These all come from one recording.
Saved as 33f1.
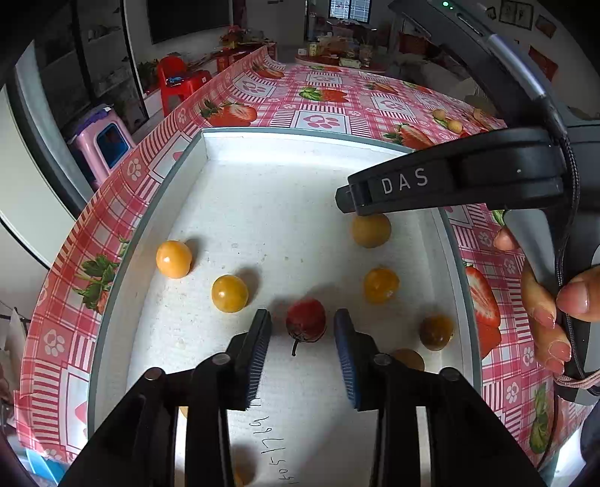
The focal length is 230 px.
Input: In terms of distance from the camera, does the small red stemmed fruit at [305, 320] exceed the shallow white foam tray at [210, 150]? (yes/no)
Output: no
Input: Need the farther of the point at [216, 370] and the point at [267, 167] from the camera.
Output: point at [267, 167]
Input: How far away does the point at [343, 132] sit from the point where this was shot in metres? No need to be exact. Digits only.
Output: 0.26
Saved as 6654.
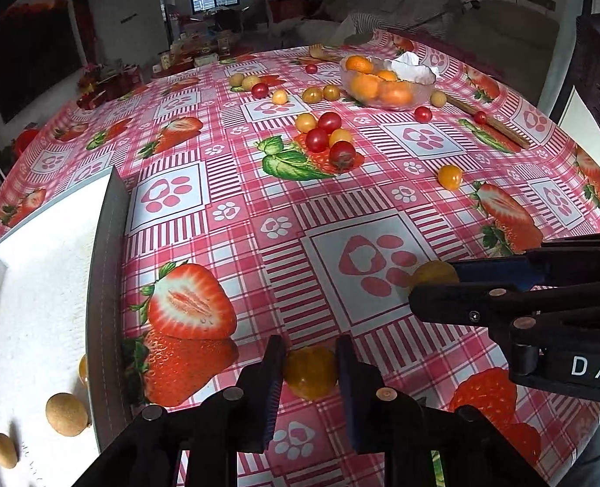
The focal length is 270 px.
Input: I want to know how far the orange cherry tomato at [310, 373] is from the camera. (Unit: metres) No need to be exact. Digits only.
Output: 0.10
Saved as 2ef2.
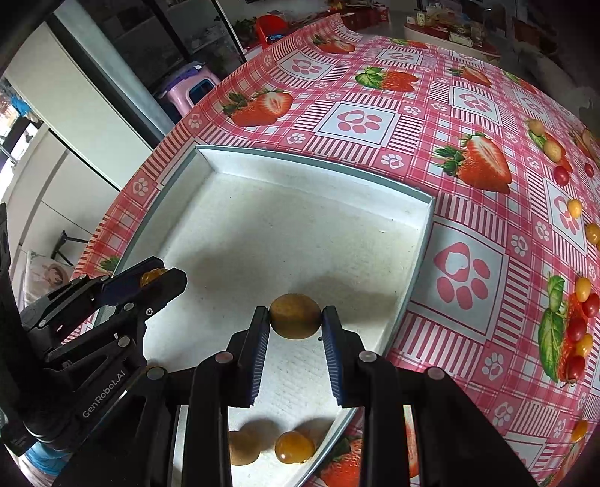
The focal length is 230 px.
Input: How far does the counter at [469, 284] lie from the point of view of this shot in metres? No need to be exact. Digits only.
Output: 0.12
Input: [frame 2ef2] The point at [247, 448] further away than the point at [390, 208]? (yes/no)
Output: no
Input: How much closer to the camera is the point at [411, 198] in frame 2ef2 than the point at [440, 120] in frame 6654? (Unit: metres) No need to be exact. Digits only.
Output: 0.16
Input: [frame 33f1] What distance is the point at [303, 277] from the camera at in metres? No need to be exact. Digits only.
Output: 0.15
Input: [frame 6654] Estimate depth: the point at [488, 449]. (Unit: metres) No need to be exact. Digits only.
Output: 0.04
